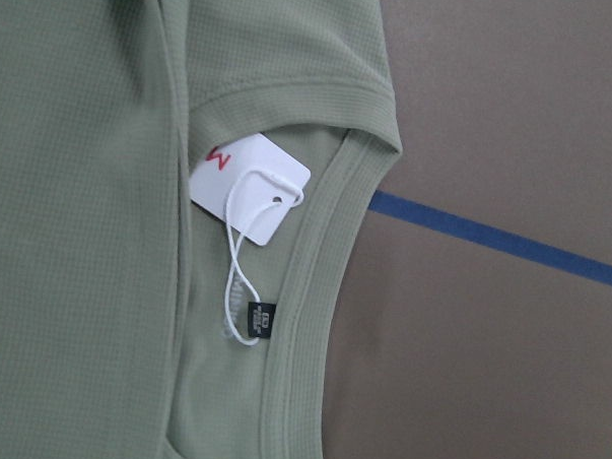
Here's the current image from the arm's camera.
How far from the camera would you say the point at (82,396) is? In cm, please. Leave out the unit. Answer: 18.1
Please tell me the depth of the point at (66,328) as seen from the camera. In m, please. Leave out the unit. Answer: 0.181
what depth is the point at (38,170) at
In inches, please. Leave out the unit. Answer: 7.1
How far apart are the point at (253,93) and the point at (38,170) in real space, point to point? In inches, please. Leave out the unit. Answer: 3.5
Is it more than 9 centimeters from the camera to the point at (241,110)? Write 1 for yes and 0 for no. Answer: 1
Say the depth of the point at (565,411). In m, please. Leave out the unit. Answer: 0.234
